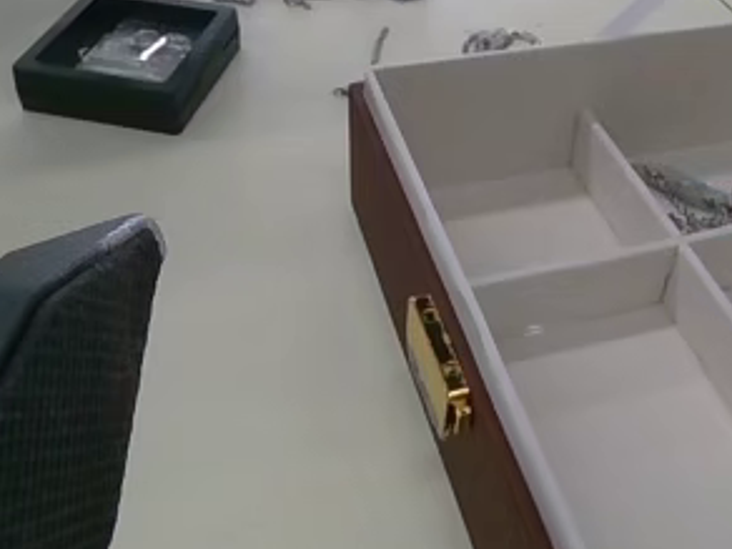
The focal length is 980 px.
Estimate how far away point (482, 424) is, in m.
0.226
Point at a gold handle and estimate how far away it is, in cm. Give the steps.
Pixel: (432, 357)
Opposite edges: (409, 299), (459, 432)
Size in the image = √((459 − 409)² + (432 − 299)²) = 142 px
True size ≈ 3.6 cm
Depth = focal length × true size ÷ size in the image = 980 × 3.6 ÷ 142 = 24.8 cm
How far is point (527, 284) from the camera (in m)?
0.285
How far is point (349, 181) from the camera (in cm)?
36.1
